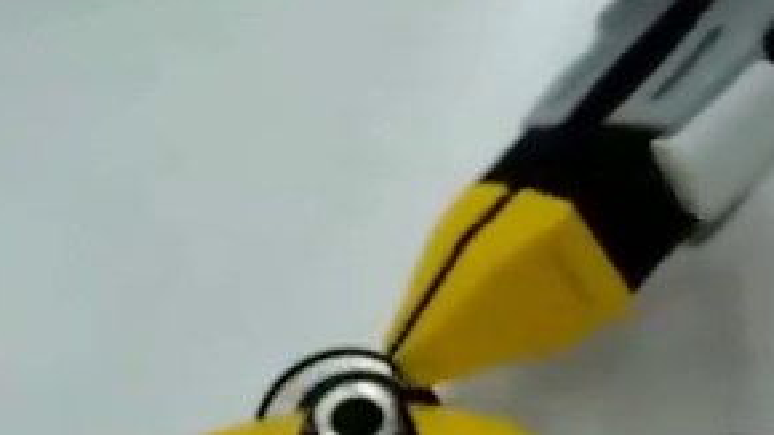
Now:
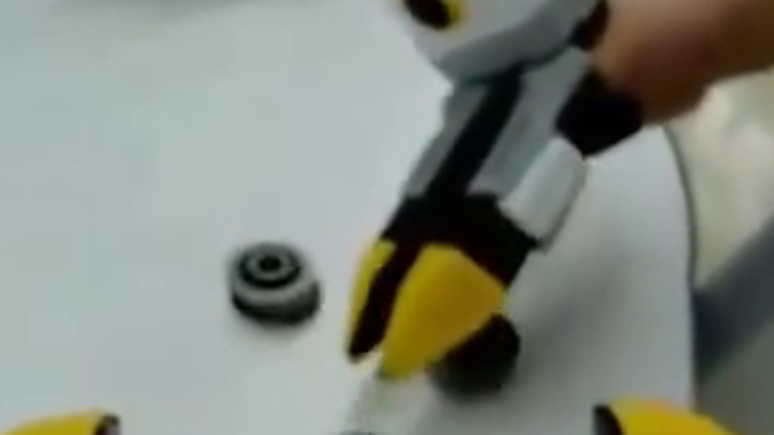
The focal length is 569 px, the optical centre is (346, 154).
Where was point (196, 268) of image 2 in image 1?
[222, 394]
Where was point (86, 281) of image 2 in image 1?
[46, 427]
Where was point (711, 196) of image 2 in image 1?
out of view
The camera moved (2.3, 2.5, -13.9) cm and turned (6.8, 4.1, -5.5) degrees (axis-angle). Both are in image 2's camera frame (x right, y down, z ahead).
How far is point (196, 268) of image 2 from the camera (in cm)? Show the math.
Same point in image 1: (222, 394)
Lens distortion: too large to triangulate
Depth by eye ≈ 27.9 cm
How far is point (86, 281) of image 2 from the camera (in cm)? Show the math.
Same point in image 1: (46, 427)
Lens distortion: too large to triangulate
Depth by eye ≈ 26.4 cm
